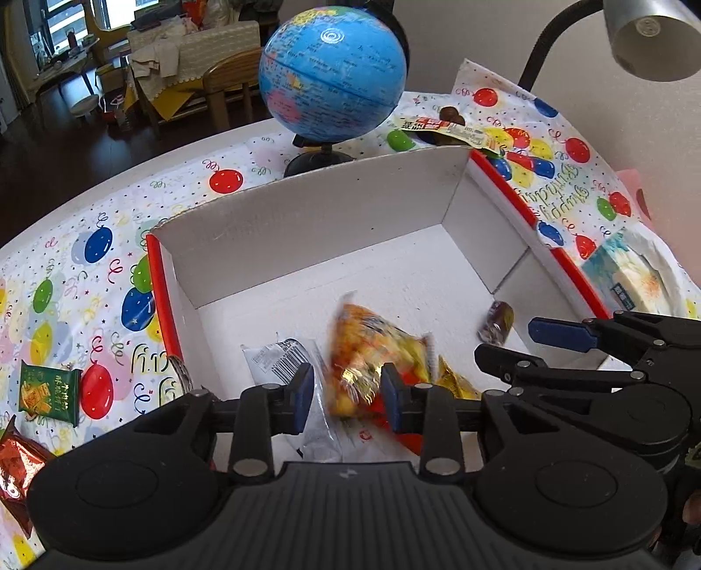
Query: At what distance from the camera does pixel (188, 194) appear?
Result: 35.0 centimeters
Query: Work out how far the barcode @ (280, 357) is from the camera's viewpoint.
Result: 22.9 centimeters
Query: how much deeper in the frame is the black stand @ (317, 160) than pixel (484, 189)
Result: 9.7 centimeters
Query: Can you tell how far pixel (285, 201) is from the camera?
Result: 23.3 centimeters
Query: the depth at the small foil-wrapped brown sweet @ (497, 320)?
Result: 27.8 centimeters
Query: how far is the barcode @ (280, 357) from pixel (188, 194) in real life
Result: 24.9 centimeters
